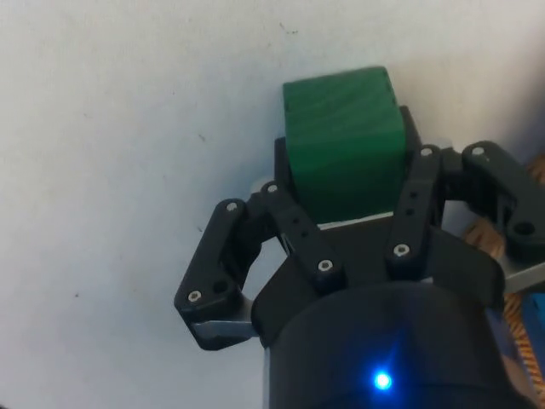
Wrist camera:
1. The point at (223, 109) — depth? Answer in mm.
261
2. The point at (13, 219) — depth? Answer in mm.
315
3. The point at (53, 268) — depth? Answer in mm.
348
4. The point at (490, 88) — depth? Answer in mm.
254
